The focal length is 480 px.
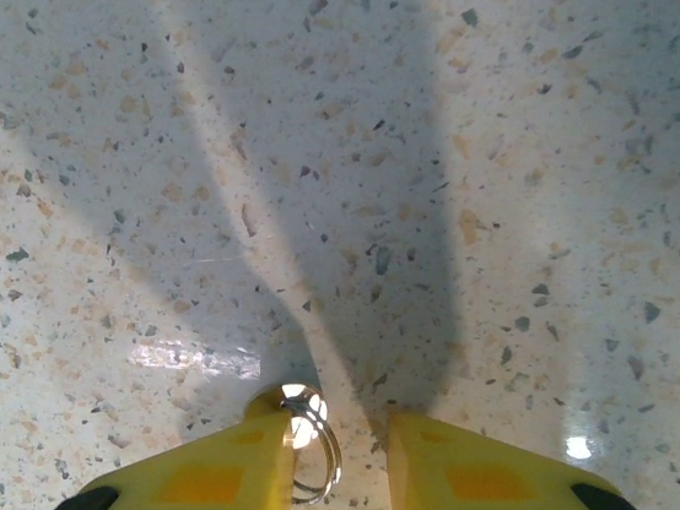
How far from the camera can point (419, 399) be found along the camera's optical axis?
9.2 centimetres

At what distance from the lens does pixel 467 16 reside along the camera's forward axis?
80 mm

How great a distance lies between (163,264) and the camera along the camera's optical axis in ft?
0.318

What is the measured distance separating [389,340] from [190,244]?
0.142 ft

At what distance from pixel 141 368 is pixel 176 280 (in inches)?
0.86

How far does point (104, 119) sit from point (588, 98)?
0.088m

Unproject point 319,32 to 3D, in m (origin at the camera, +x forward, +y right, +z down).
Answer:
(0.084, -0.004, -0.039)

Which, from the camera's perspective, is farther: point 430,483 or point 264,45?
point 264,45

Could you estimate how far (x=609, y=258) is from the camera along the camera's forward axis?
82 millimetres

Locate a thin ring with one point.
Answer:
(313,450)

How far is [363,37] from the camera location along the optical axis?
0.083m

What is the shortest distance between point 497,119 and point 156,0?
66 millimetres

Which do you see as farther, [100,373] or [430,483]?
[100,373]

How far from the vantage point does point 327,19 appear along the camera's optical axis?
0.274 ft

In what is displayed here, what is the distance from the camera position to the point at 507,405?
8.9 centimetres

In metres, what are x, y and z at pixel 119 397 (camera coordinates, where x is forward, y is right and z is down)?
(0.104, -0.048, 0.031)

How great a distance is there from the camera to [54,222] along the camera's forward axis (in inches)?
3.94
